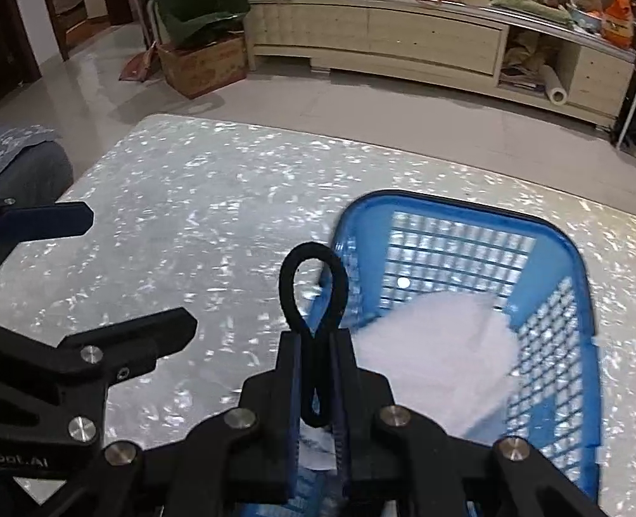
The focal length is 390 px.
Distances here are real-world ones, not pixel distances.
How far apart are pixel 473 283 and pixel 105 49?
305.0 centimetres

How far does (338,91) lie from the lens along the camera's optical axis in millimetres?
1498

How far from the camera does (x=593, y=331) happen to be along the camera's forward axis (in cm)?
19.2

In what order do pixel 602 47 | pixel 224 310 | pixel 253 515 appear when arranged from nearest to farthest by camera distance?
pixel 253 515, pixel 224 310, pixel 602 47

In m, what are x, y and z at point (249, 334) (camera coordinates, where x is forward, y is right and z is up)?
(0.352, -0.063, -0.071)

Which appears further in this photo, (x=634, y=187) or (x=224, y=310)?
(x=634, y=187)

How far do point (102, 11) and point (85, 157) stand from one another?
102.27 inches

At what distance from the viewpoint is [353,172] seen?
494 millimetres

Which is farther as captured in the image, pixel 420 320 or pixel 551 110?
pixel 551 110

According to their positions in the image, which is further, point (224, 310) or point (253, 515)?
point (224, 310)

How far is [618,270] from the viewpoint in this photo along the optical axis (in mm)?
373

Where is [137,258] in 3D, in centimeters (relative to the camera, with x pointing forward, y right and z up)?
(41.5, -20.9, -0.1)

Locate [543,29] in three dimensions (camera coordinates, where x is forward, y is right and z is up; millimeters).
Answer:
(1105, 866, 860)

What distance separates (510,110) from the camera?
1.407 m

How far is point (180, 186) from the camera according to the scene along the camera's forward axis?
49.3cm

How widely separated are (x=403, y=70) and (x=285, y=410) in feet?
5.419

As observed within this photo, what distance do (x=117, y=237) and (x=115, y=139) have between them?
121.6cm

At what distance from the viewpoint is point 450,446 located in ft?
0.218

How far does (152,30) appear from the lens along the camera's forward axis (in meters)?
1.666

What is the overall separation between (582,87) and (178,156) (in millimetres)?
1568

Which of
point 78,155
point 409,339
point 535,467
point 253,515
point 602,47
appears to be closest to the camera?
point 535,467

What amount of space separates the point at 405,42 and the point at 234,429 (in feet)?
5.305

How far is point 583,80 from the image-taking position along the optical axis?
119.2cm
